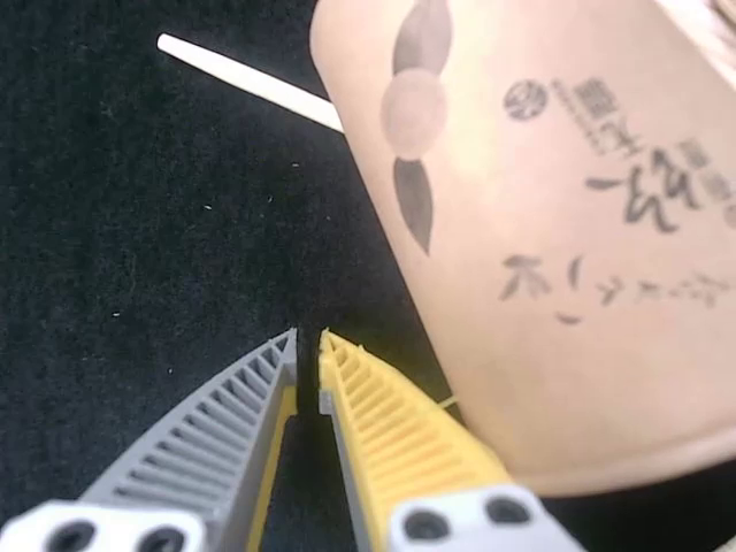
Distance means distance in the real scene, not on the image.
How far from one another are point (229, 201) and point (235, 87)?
0.030 metres

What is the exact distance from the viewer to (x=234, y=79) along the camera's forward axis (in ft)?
0.452

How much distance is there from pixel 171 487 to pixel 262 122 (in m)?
0.092

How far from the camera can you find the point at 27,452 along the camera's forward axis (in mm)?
133

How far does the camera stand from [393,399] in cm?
10.5

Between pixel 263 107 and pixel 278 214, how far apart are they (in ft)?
0.094

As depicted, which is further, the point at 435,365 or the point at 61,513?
the point at 435,365

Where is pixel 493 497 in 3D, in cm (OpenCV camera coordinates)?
(2.0, 3.3, 7.7)

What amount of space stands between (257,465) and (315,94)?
0.304 ft

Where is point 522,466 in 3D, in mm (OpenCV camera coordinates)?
(32, 37, 99)

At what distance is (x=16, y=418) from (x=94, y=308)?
1.33 inches

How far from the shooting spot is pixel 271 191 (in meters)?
0.137

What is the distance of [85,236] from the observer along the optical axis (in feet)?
0.447

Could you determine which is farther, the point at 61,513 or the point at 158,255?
the point at 158,255

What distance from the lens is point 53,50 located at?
14.0 cm

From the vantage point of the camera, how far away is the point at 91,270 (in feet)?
0.445

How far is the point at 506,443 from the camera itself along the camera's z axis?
4.06 inches

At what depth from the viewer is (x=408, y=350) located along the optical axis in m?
0.134

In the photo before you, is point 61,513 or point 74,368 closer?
point 61,513

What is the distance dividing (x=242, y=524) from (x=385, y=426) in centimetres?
3.0

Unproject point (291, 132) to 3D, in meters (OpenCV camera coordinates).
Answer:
(-0.017, -0.036, 0.138)
